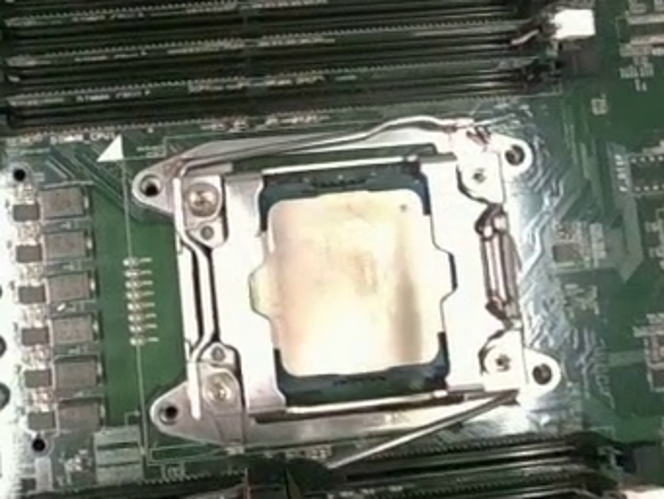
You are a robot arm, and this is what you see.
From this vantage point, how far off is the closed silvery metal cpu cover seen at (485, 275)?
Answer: 0.20 m
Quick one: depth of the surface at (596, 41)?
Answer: 0.21 m
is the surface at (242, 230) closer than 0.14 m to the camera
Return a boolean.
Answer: False
